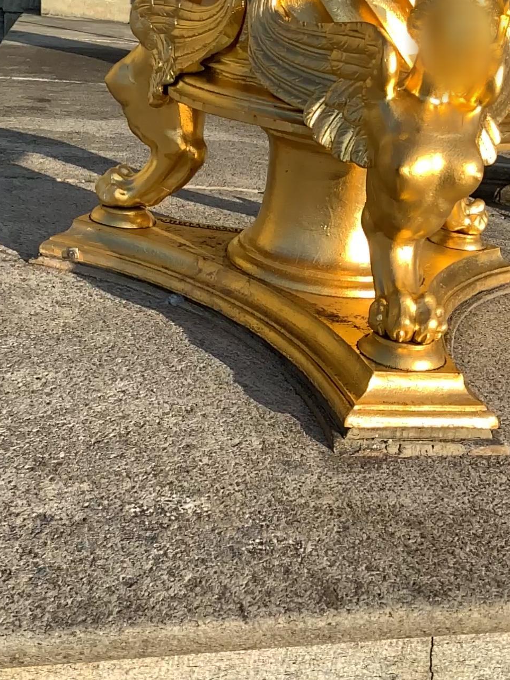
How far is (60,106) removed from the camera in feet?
9.02

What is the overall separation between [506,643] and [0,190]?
55.8 inches

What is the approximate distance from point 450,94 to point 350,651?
2.06 feet

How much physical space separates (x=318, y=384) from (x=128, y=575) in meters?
0.40

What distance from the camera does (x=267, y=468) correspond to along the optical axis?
0.91 metres

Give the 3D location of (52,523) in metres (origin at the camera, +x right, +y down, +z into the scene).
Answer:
(-0.19, 0.17, 0.78)

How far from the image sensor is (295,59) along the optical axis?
105 centimetres

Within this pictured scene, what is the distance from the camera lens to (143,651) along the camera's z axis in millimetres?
682

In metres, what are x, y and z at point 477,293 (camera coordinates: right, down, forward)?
(0.41, -0.09, 1.55)

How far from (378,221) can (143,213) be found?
0.54 meters

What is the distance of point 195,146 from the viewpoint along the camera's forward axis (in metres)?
1.39

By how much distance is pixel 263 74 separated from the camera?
3.53 feet

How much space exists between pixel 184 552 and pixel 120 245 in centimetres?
74

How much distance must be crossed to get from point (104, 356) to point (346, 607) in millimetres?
518

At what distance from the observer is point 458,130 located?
96 cm

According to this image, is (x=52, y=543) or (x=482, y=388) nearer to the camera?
(x=52, y=543)

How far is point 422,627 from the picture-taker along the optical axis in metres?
0.74

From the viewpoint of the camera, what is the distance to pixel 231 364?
1.13m

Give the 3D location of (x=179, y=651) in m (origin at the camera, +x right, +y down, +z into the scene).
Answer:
(-0.06, 0.26, 0.69)

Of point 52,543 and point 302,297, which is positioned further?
point 302,297
